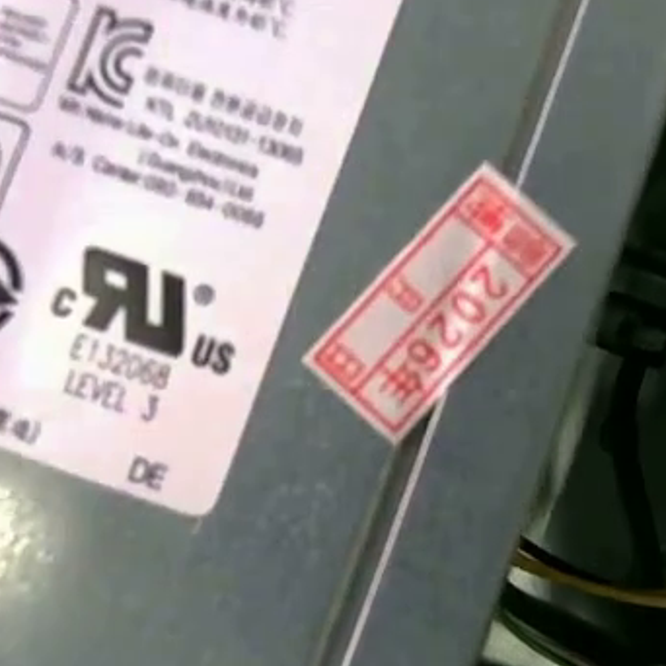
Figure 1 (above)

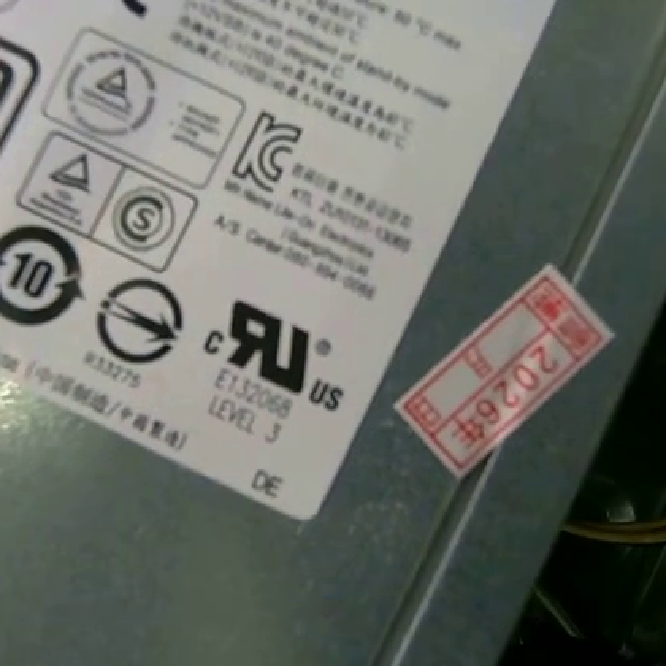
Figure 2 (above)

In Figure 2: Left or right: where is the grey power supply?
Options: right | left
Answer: right
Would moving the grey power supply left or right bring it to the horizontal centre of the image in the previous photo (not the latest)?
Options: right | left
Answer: right
